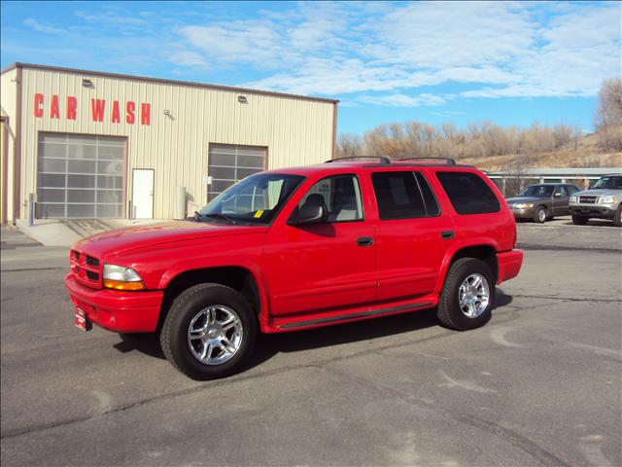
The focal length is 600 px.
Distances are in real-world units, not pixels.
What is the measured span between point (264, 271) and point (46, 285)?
529 cm

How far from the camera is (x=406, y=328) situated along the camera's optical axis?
664 cm

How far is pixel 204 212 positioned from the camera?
617cm

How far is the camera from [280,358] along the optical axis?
549 cm

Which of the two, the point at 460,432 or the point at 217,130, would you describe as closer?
the point at 460,432

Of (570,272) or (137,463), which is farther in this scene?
(570,272)

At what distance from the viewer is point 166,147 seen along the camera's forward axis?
1036 inches

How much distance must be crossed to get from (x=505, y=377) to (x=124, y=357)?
3.36 metres

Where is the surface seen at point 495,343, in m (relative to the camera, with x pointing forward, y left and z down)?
(6.06, -1.87, 1.12)

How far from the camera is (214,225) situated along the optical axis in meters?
5.45

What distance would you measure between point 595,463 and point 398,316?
369cm

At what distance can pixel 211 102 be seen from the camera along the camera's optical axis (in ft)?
89.5

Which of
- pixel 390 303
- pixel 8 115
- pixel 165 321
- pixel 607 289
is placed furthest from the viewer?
pixel 8 115

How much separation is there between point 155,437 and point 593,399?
322cm

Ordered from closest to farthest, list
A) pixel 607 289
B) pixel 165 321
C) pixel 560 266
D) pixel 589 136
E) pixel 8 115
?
pixel 165 321 < pixel 607 289 < pixel 560 266 < pixel 8 115 < pixel 589 136

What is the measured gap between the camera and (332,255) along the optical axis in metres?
5.50

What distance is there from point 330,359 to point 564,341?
2510mm

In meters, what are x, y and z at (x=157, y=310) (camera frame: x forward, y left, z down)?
(4.76, 1.22, 0.61)

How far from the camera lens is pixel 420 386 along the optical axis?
4762mm

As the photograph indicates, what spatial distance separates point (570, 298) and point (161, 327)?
5.92 m

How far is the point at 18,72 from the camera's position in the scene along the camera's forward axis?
22547 mm

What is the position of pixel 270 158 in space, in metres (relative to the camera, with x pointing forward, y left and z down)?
(28.92, 1.95, -3.64)
